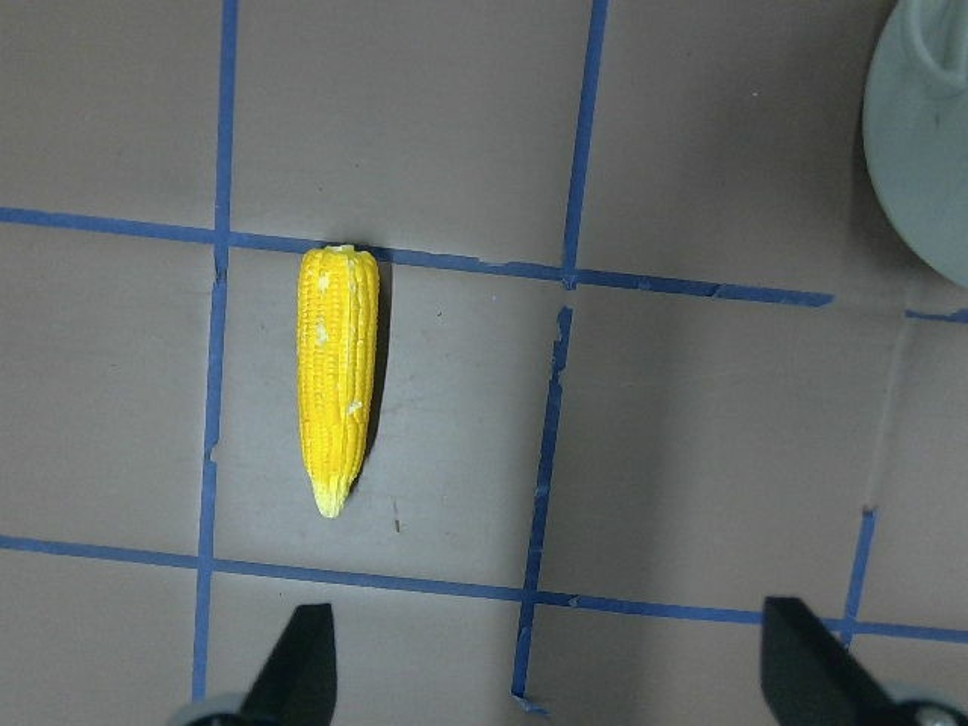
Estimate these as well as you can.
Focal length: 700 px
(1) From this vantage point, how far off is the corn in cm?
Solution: The camera is 44.3 cm from the corn.
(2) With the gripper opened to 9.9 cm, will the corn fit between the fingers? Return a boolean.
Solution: True
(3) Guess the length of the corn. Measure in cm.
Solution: About 18.7 cm, I think.
